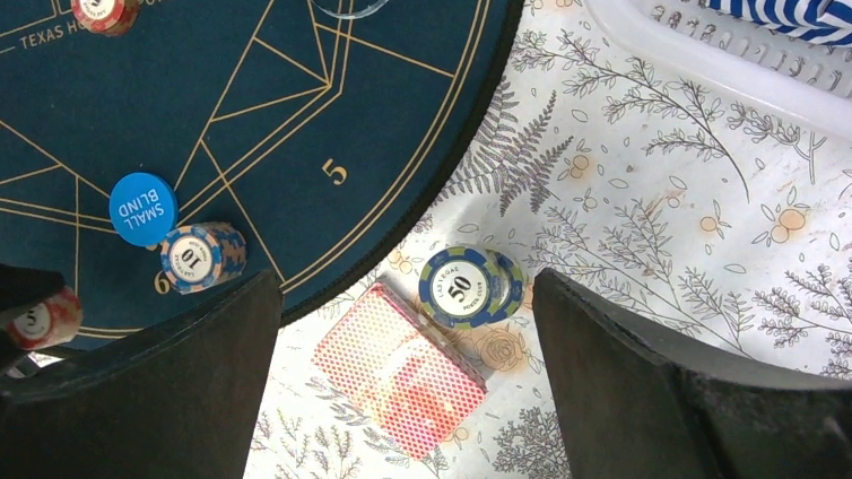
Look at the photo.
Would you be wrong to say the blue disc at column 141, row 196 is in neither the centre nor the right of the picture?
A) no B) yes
A
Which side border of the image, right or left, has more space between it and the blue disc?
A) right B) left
A
